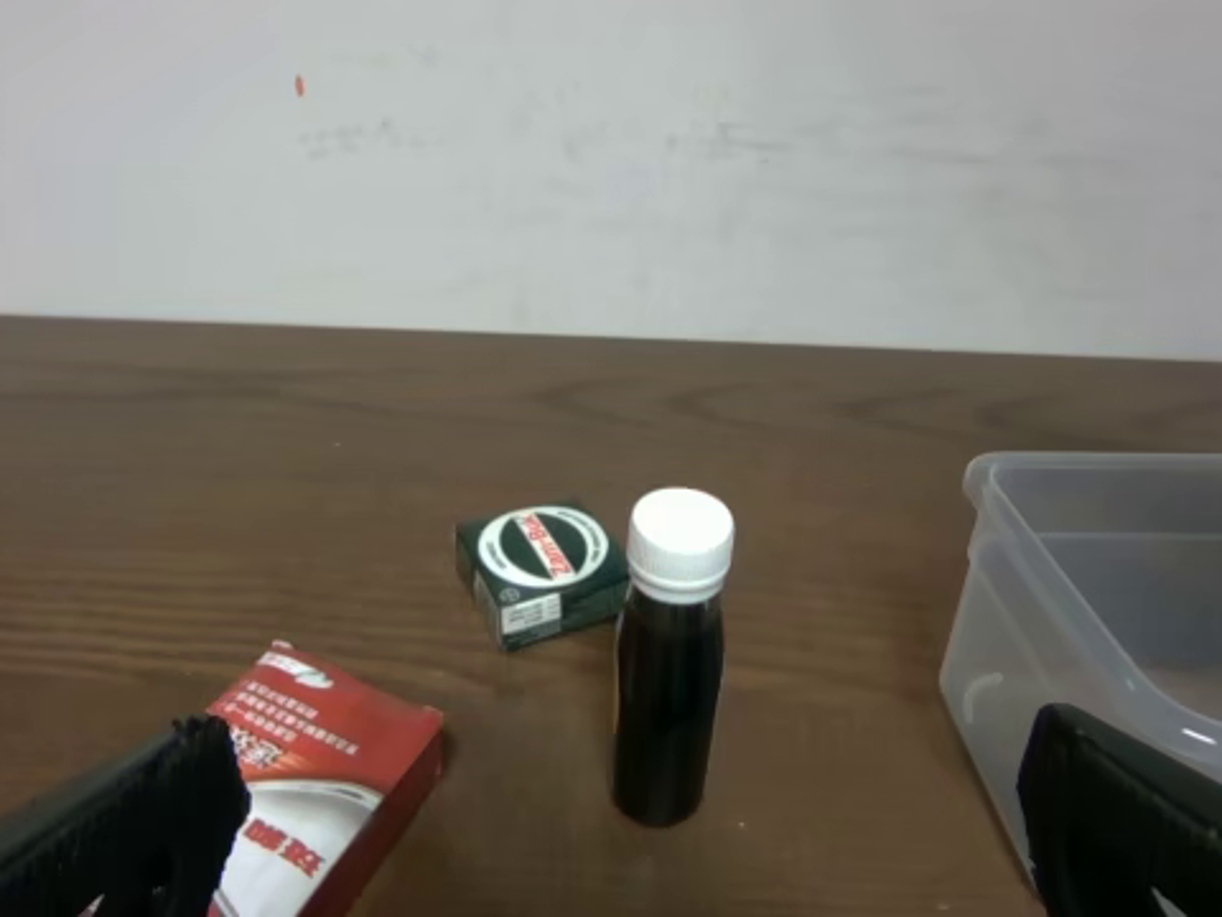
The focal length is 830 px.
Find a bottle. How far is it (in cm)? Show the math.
Location: (683, 531)
Edges: (618, 653), (722, 661)
Size in pixels = sqrt((722 - 618)**2 + (661 - 653)**2) = 104 px
Actual size ~ 3.1 cm
Depth = focal length * actual size / size in pixels = 830 * 3.1 / 104 = 24.7 cm
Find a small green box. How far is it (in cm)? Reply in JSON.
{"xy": [540, 559], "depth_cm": 35.1}
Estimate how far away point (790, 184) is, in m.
0.561
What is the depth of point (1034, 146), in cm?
54.5
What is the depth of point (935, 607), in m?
0.378
